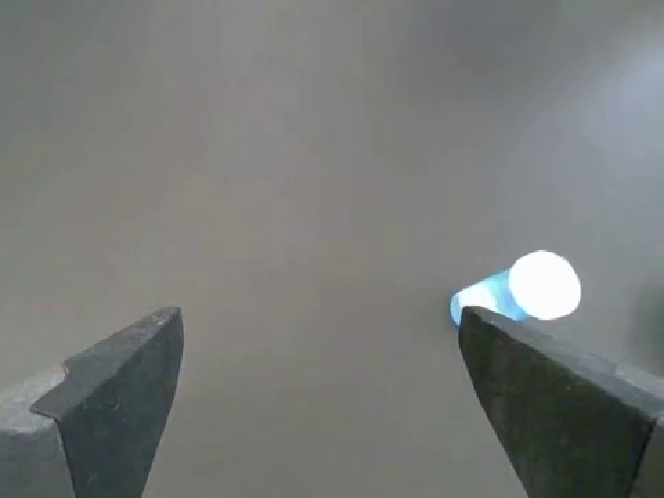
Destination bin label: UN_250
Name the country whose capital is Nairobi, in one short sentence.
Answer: Nairobi is the capital of Kenya.
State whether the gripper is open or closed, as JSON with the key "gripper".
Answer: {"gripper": "open"}
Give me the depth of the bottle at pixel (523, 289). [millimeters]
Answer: 183
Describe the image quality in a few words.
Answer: Slightly soft, with an overexposed white area.
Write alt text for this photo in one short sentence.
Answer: A small blue object with a bright white round end stands on a plain grey-brown surface, partly behind a dark gripper finger.
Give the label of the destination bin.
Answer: UN_250
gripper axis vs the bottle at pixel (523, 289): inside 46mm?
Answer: no
